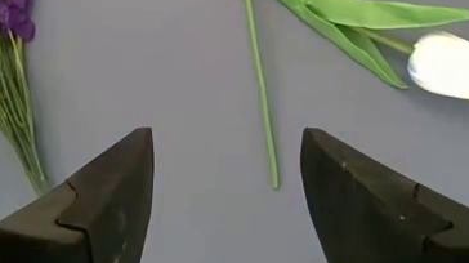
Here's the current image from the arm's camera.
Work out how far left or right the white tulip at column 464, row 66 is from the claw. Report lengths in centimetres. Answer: Right 11.5 centimetres.
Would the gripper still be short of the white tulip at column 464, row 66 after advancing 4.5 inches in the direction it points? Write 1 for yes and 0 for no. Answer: 0
